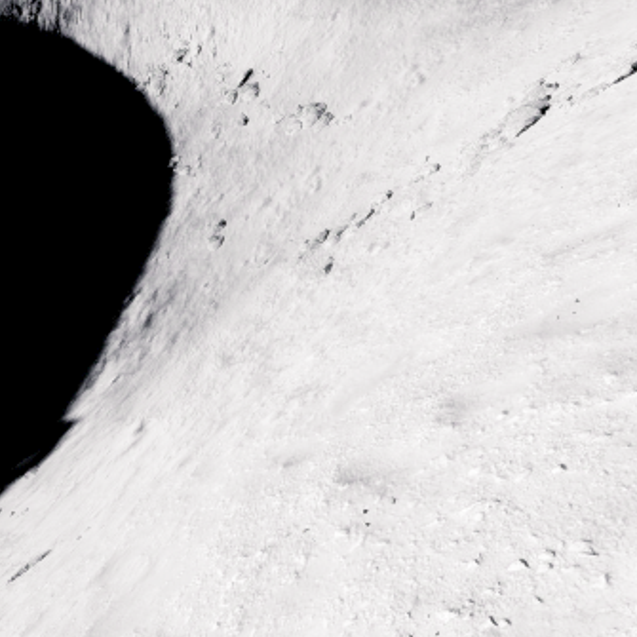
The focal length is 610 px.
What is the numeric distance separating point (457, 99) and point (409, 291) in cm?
1826

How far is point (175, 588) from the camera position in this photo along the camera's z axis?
6573 mm

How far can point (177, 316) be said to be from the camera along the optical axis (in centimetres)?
2794

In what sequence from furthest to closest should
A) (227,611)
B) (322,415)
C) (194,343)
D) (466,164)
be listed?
(194,343) > (466,164) > (322,415) > (227,611)

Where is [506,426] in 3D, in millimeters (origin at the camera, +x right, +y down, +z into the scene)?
(1337, 761, 5019)

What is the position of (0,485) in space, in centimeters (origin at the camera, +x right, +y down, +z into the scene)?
(-1102, 579, 2035)

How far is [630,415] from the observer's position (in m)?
4.14

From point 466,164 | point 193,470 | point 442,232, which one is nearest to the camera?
point 193,470

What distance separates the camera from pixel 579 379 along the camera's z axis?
16.3 feet

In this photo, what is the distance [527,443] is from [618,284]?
7.39 feet

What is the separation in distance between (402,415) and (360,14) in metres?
42.7

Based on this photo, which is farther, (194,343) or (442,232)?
(194,343)

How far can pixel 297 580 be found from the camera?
499 centimetres

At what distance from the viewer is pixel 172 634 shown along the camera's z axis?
18.4 ft

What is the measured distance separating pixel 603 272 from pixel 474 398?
194 cm

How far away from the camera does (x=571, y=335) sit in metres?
5.74

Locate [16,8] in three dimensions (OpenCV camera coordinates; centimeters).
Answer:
(-3175, -3273, 5624)

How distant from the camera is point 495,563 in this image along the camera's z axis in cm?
371

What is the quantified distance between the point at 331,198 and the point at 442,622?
26208 mm

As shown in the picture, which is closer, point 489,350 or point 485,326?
point 489,350

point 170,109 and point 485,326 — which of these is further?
point 170,109

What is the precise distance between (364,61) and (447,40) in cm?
620

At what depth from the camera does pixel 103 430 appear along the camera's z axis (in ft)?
67.3
